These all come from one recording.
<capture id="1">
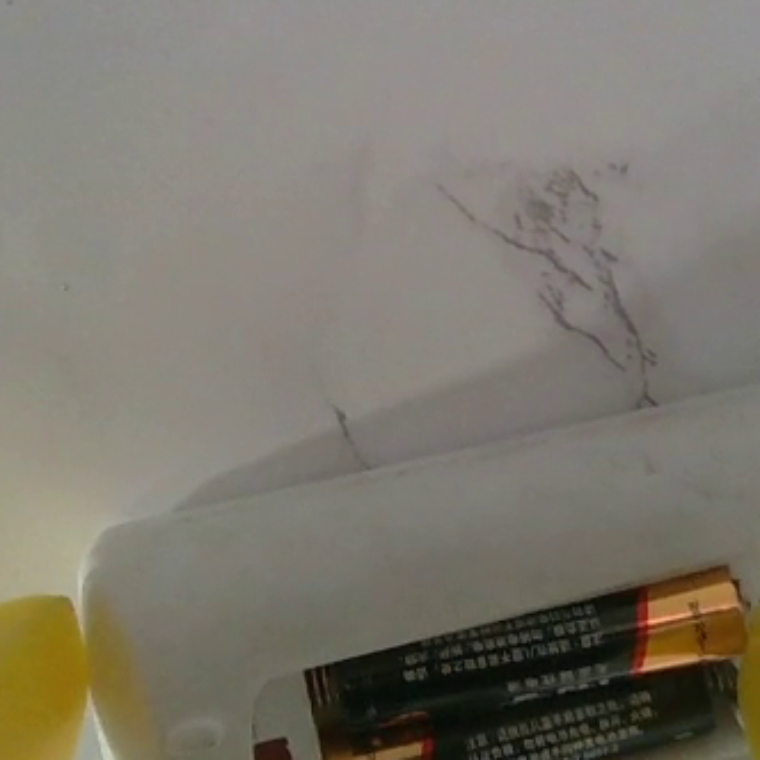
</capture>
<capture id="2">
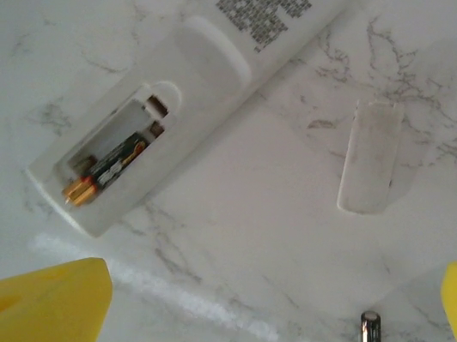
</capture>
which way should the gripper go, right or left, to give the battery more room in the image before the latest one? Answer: left
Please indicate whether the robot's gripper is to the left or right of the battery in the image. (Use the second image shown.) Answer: left
